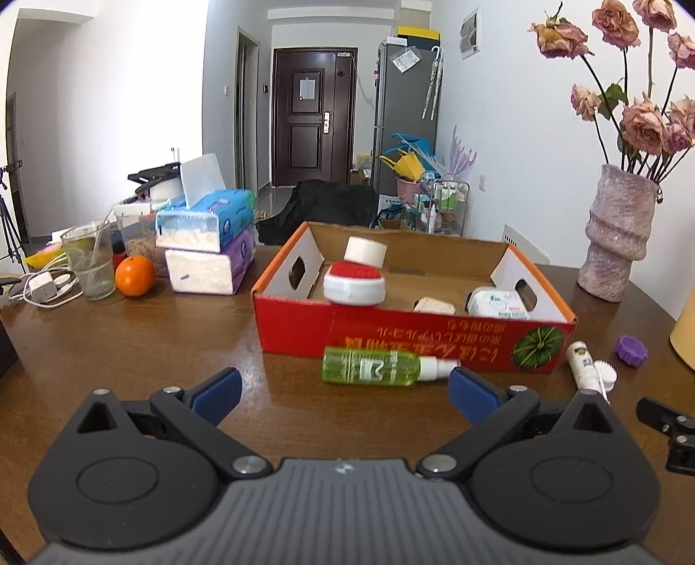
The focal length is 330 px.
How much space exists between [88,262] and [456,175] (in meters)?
2.254

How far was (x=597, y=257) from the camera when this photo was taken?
46.3cm

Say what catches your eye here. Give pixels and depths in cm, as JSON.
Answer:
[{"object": "table", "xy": [152, 348], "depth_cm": 31.7}, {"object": "cardboard box", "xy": [435, 339], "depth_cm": 29.4}]

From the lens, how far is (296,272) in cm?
40.4

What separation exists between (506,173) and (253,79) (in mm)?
3377

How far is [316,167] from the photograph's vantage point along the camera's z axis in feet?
14.717

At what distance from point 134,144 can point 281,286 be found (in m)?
2.877

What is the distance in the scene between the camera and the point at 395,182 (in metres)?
2.818

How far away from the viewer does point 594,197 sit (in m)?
0.779

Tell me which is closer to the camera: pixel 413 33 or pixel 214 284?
pixel 214 284

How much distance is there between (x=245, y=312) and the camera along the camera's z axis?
39.3 centimetres

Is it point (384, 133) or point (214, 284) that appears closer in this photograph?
point (214, 284)

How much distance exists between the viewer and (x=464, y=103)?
189.6cm

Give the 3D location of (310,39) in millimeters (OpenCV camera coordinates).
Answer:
(-487, -3480, 3509)

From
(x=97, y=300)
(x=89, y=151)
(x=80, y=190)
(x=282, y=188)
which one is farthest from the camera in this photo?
(x=282, y=188)

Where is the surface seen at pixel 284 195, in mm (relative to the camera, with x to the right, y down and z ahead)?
(-805, -1231, 4081)

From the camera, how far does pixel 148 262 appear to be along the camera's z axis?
1.347 feet

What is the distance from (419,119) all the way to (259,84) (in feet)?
7.301
